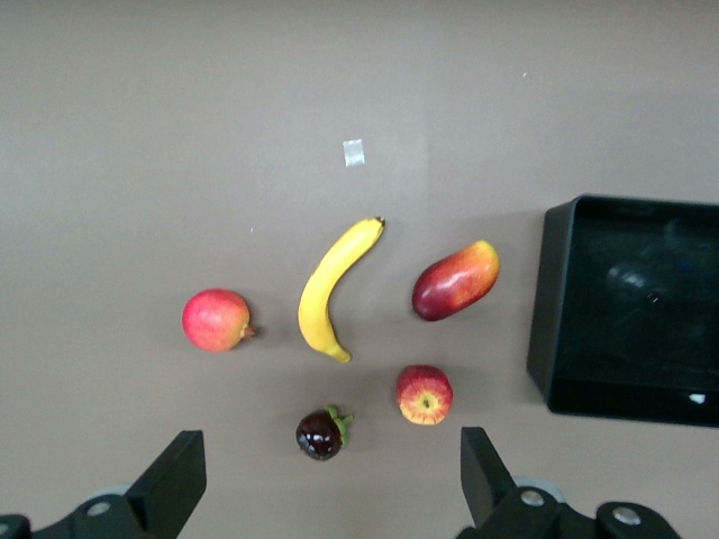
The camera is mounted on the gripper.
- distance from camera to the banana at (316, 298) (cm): 53
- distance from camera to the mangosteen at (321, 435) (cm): 54
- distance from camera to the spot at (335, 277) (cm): 53
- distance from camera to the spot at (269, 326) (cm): 57
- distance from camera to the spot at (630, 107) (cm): 53
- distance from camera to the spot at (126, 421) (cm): 59
